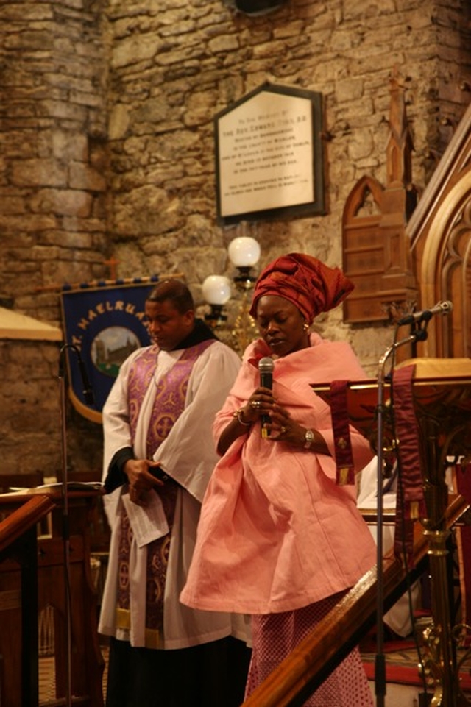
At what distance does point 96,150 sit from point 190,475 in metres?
5.89

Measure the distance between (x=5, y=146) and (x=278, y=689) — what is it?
7707mm

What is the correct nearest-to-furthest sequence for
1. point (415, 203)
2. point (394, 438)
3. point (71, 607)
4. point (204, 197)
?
point (394, 438) → point (71, 607) → point (415, 203) → point (204, 197)

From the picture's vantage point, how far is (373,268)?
26.3 feet

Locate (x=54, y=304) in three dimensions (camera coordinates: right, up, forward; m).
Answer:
(-1.46, 0.40, 9.55)

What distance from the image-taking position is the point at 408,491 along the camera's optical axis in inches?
114

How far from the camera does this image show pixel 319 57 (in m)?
8.91

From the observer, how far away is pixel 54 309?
9.55 meters

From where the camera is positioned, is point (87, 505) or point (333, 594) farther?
point (87, 505)

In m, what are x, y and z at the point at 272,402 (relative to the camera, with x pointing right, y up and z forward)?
(0.10, -0.13, 3.23)

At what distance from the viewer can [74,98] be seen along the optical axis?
9898 mm

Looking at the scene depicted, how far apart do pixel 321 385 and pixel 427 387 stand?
1.05 feet

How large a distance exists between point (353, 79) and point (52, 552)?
200 inches

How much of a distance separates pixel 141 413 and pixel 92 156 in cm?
557

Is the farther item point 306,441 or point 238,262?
point 238,262

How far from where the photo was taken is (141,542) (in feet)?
15.4

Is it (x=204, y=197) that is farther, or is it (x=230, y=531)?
(x=204, y=197)

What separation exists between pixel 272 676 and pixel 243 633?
2.00 meters

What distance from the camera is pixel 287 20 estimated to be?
9148 mm

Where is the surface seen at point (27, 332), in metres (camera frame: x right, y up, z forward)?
(-1.63, 0.17, 9.28)

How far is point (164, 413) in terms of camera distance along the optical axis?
15.7 ft

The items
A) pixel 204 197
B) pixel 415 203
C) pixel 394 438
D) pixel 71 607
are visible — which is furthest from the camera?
pixel 204 197

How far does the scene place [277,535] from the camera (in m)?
3.32
